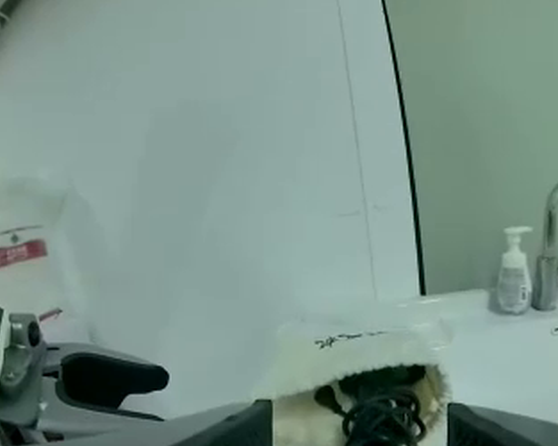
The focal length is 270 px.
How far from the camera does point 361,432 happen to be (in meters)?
0.188

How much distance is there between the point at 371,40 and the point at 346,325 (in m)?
0.601

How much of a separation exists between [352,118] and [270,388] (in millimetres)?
500

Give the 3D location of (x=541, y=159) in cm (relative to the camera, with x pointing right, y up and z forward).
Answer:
(64.7, 19.8, 48.8)

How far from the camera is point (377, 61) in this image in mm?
509

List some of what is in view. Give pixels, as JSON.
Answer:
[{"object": "cord", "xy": [377, 439]}]

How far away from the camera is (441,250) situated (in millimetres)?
582

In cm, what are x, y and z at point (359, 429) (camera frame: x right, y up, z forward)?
(6.4, -18.4, 19.1)

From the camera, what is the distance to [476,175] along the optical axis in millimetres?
551

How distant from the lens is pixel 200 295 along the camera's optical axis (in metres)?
0.673

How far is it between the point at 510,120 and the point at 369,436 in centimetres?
76.3

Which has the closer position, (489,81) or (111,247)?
(489,81)

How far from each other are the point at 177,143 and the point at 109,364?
0.573 metres

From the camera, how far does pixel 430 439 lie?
0.548ft

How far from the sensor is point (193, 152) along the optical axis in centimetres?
66.3

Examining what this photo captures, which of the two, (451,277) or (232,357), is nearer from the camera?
(451,277)

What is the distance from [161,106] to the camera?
27.47 inches

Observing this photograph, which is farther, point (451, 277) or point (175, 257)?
point (175, 257)
